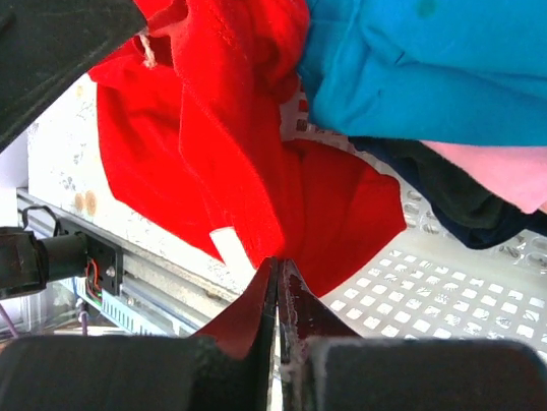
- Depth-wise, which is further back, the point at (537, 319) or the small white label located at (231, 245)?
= point at (537, 319)
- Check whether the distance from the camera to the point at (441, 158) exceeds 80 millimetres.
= Yep.
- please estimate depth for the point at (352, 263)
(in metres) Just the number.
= 0.176
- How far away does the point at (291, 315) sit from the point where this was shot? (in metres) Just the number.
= 0.090
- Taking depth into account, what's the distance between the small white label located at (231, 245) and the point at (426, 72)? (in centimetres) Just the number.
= 9.8
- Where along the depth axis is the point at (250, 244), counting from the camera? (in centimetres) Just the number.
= 15.0
